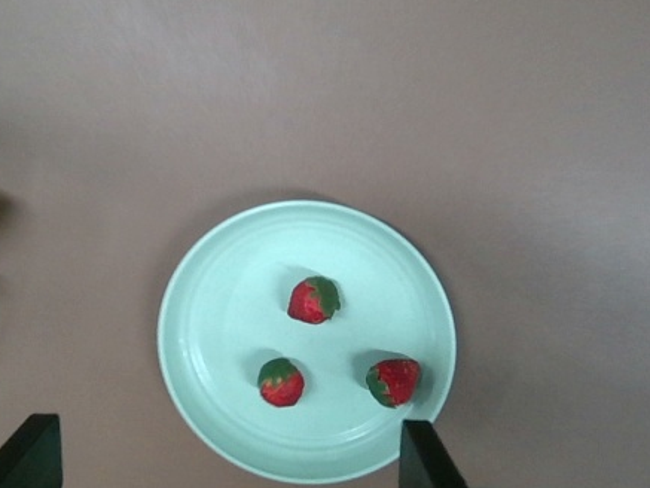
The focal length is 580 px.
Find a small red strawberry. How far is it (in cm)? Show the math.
Position in the image: (281, 383)
Edges: (269, 361), (291, 405)
Size in the image = sqrt((291 - 269)**2 + (405 - 361)**2) = 49 px
True size ~ 3.3 cm
Distance from the camera = focal length * true size / size in the image = 580 * 3.3 / 49 = 39.1 cm
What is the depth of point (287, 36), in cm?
37.4
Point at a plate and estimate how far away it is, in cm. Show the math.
Position in the image: (225, 323)
Edges: (205, 441), (407, 239)
Size in the image = sqrt((407 - 205)**2 + (441 - 239)**2) = 286 px
True size ~ 19.9 cm
Distance from the camera = focal length * true size / size in the image = 580 * 19.9 / 286 = 40.4 cm
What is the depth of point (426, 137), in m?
0.375
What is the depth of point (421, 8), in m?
0.361
